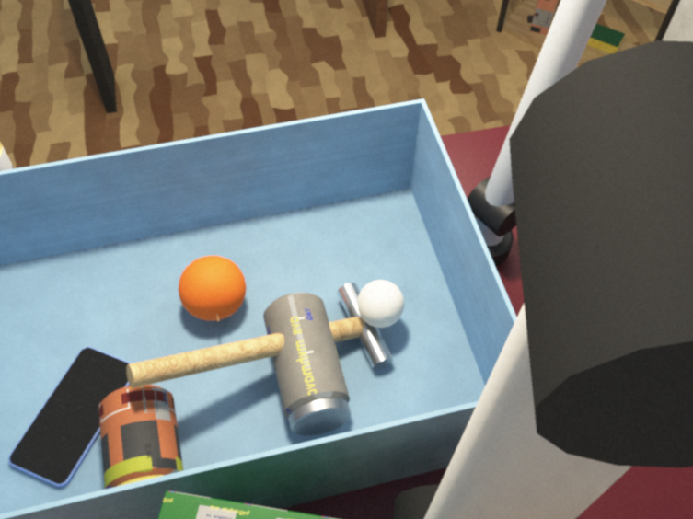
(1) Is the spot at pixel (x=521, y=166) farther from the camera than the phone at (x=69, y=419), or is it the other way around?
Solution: Looking at the spot at pixel (x=521, y=166) and the phone at (x=69, y=419), the one further back is the phone at (x=69, y=419).
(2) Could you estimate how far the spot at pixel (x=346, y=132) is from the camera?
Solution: The depth of the spot at pixel (x=346, y=132) is 96.0 centimeters.
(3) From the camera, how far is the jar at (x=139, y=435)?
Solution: From where the picture was taken, the jar at (x=139, y=435) is about 79.7 centimeters away.
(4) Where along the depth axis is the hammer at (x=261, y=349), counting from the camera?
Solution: The distance between the camera and the hammer at (x=261, y=349) comes out to 85.8 centimeters.
